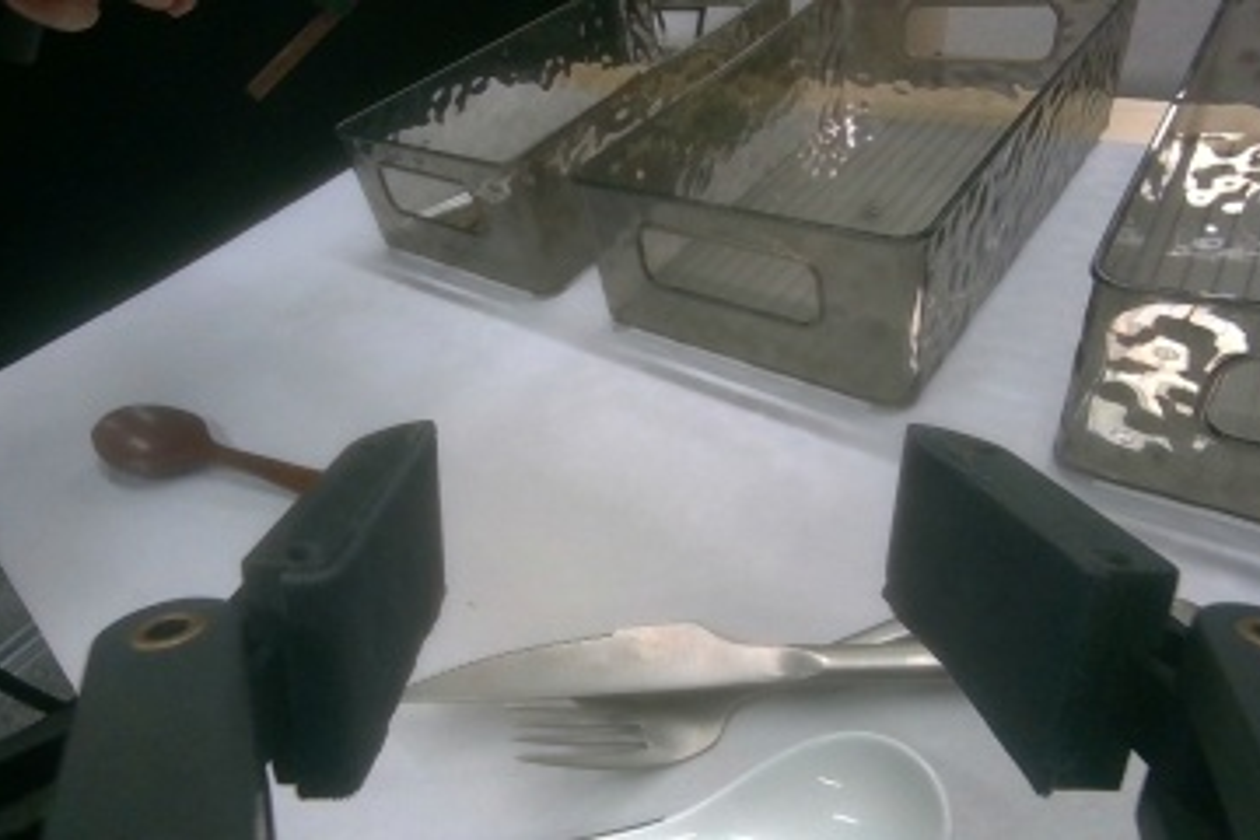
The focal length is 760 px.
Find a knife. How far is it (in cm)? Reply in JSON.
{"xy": [663, 656], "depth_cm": 22.1}
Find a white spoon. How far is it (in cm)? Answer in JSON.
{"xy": [841, 789], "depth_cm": 18.7}
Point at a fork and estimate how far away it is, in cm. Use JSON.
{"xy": [645, 729], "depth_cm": 21.8}
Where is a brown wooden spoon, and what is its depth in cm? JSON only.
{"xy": [152, 439], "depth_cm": 34.9}
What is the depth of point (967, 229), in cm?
26.8
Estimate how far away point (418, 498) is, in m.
0.089
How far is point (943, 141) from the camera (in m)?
0.428
